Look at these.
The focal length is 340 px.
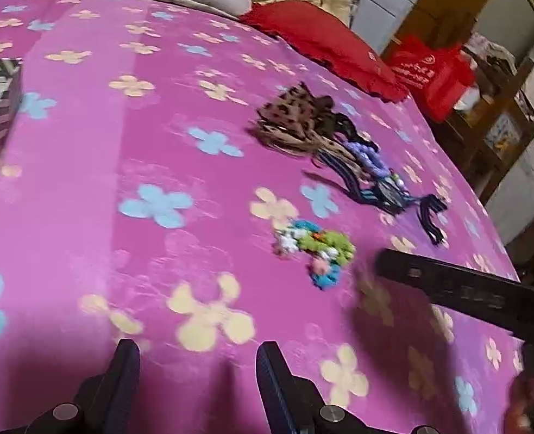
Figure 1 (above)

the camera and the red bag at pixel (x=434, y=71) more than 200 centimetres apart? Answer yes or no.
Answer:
no
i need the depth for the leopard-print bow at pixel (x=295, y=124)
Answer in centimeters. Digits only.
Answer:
28.1
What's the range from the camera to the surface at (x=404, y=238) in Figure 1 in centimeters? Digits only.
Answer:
31.8
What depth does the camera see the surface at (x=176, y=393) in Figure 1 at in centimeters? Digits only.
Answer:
12.5
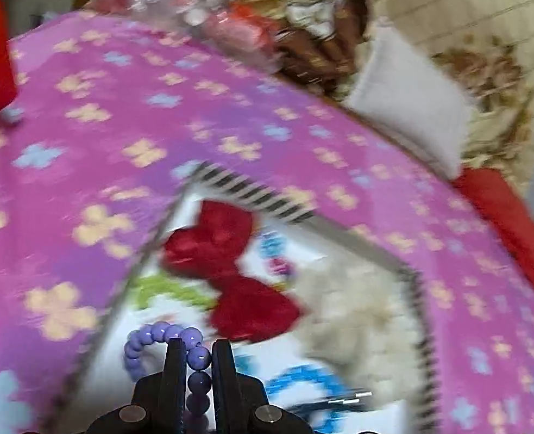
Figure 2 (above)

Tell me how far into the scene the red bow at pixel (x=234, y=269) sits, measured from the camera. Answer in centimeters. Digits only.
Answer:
21.5
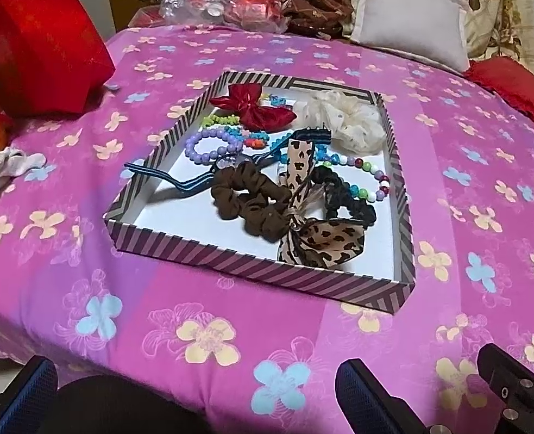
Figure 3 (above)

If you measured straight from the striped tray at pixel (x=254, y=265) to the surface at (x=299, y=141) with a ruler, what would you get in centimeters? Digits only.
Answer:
12.7
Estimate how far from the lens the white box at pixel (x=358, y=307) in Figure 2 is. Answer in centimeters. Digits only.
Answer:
22.0
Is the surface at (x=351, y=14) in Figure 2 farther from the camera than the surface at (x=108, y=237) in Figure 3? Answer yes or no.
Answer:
yes
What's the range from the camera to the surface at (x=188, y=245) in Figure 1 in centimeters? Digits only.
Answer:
18.0
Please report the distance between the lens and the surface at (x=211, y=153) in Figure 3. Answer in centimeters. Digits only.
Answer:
32.6
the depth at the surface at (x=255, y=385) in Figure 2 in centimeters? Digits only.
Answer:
8.9
